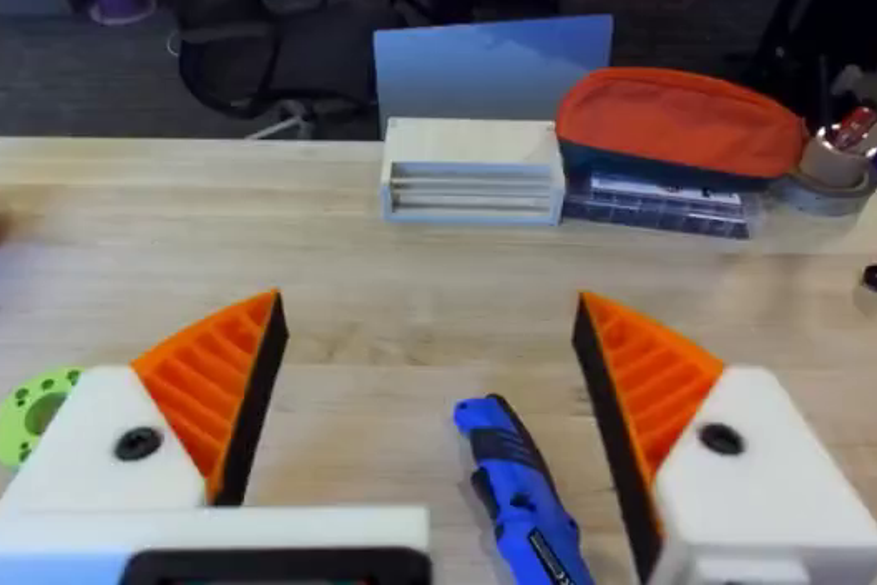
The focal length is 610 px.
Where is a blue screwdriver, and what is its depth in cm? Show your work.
Pixel: (517, 502)
Opposite edges: (485, 508), (553, 482)
Apparent size = sqrt((553 - 485)^2 + (508 - 482)^2) = 73 px
Real size ≈ 5.0 cm
Depth = focal length * real size / apparent size = 610 * 5.0 / 73 = 41.8 cm
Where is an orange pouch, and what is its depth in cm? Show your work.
Pixel: (680, 122)
Opposite edges: (556, 119), (805, 138)
Apparent size = sqrt((805 - 556)^2 + (138 - 119)^2) = 250 px
Real size ≈ 23.4 cm
Depth = focal length * real size / apparent size = 610 * 23.4 / 250 = 57.1 cm
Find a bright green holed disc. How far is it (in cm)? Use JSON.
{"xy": [34, 414], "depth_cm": 47.5}
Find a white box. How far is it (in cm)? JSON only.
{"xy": [470, 170], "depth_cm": 61.9}
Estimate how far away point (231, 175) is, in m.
0.69
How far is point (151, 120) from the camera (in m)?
2.31
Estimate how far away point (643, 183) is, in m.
0.62
